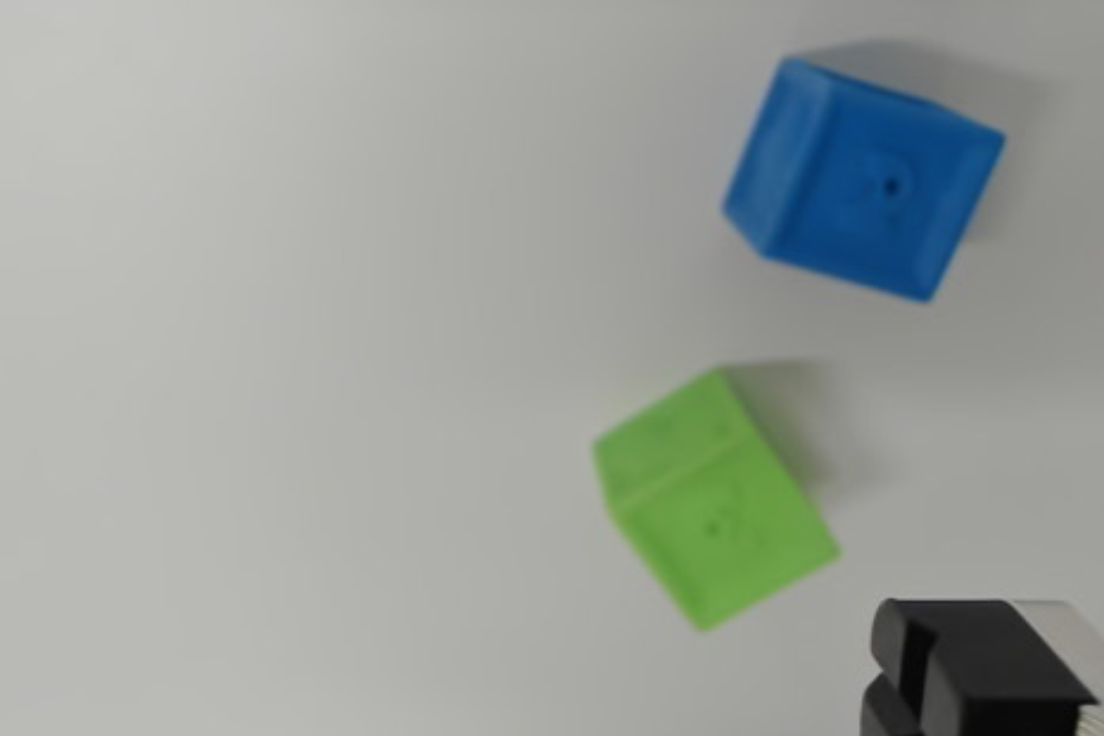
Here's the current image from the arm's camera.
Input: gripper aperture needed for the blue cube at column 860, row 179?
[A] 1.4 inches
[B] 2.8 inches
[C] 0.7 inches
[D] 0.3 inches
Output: [B]
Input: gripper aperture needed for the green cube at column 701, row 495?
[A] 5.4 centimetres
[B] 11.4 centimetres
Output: [A]
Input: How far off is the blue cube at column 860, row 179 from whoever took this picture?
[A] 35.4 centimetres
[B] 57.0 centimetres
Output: [A]
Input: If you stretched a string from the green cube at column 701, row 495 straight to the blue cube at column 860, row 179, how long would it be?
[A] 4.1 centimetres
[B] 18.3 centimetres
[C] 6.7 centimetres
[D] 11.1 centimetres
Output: [D]
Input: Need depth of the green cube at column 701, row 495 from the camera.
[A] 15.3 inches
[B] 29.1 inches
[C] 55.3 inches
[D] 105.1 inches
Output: [A]
